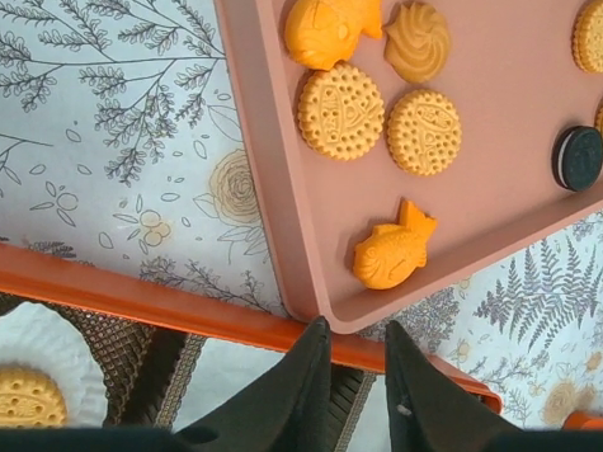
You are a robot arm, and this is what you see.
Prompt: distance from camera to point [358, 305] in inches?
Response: 12.1 in

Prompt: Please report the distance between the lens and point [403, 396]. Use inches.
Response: 3.6 in

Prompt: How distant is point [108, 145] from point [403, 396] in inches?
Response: 8.3 in

